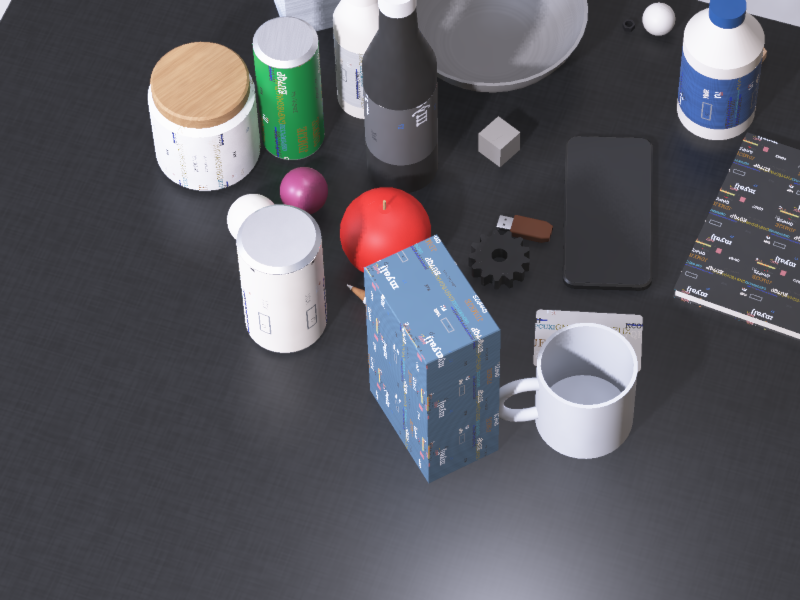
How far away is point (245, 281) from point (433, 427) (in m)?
0.197

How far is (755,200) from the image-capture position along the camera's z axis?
2.447 meters

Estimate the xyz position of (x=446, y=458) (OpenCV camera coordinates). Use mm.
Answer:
(36, 123, 2302)

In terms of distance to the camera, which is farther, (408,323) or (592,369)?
(592,369)

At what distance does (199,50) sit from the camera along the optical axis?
2432mm

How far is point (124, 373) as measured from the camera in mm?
2381

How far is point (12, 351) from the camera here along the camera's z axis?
2395mm

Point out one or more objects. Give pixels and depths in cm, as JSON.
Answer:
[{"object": "ball", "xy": [658, 19], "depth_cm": 253.7}, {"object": "USB stick", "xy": [526, 228], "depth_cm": 244.1}]

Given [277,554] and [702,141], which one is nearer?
[277,554]

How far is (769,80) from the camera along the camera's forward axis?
99.62 inches

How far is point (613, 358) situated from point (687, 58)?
0.274m

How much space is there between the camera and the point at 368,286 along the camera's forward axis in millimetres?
2232

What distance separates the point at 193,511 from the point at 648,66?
57.0cm

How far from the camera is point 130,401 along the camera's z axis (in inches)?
93.18

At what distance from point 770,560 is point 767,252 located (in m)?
0.278

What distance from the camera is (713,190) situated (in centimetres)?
246.9

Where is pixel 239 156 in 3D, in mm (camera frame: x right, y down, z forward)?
(-132, -118, 2450)
